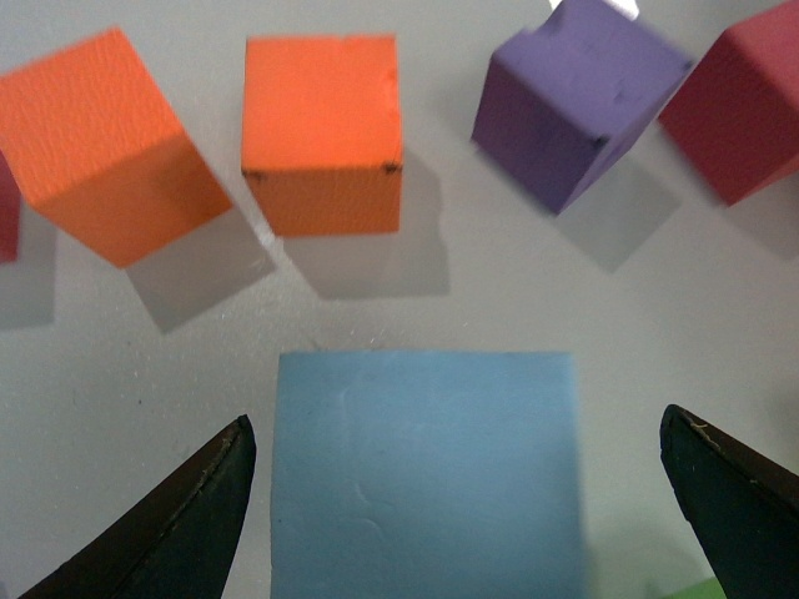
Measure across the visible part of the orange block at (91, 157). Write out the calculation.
Real span ≈ 5.8 cm
Endpoints: (25, 199), (170, 108)
Span in pixels = √((170 − 25)² + (199 − 108)²) = 171 px
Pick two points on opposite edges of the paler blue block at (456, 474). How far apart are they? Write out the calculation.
Real span ≈ 5.6 cm
Endpoints: (272, 474), (577, 474)
Span in pixels = 577 − 272 = 305 px
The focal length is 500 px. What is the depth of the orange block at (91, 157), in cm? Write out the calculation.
Distance from the camera = focal length × real span ÷ span in pixels = 500 × 5.8 ÷ 171 = 17.0 cm
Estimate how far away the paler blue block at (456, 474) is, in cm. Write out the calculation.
Distance from the camera = focal length × real span ÷ span in pixels = 500 × 5.6 ÷ 305 = 9.2 cm
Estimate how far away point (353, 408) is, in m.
0.095
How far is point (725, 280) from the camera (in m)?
0.235
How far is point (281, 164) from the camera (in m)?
0.174
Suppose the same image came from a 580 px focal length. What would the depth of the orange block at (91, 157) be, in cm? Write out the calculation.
Distance from the camera = focal length × real span ÷ span in pixels = 580 × 5.8 ÷ 171 = 19.7 cm
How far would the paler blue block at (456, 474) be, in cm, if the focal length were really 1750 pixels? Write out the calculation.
Distance from the camera = focal length × real span ÷ span in pixels = 1750 × 5.6 ÷ 305 = 32.1 cm
